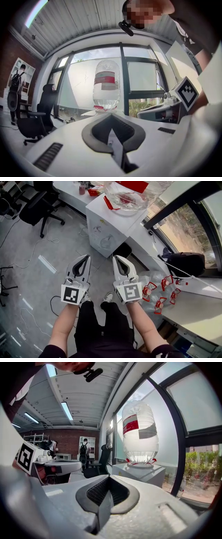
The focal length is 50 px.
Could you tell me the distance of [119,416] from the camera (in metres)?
1.68

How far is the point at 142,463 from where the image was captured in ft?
0.90

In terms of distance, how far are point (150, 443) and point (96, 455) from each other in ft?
11.37

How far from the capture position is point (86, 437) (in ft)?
10.57

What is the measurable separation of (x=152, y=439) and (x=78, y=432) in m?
3.96

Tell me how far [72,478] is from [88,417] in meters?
3.05

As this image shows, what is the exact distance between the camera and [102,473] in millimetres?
1071

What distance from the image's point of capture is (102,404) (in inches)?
67.94

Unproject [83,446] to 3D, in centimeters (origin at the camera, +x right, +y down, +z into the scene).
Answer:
(-125.1, -15.5, 240.3)

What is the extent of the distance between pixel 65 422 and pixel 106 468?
12.887ft

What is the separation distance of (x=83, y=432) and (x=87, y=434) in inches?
11.74

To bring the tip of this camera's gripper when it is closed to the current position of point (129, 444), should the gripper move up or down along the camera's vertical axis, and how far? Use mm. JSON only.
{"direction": "up", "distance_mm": 85}

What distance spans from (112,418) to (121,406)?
905 mm

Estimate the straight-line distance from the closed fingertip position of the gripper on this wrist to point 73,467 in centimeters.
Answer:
9.4

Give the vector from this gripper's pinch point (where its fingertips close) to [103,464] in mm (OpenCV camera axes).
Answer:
(-133, 313, 1092)

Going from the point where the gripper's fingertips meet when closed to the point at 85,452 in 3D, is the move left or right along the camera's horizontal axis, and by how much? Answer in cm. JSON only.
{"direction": "left", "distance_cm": 113.8}

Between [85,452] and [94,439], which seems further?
[94,439]

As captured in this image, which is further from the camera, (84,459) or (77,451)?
(77,451)

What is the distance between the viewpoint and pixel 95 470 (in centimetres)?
121.2

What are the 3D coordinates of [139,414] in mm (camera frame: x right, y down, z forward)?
(170, -208, 250)

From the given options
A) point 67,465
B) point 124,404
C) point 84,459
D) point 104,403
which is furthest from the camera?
point 84,459

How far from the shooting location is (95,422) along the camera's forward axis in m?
3.09

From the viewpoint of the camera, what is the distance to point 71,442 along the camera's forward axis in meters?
3.05

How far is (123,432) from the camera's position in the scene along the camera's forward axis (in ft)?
1.19

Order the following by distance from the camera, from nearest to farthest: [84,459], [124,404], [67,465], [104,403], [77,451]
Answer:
[67,465]
[124,404]
[104,403]
[84,459]
[77,451]

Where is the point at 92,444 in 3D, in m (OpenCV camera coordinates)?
(-1.112, -0.299, 3.325)

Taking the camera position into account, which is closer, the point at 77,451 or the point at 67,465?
the point at 67,465
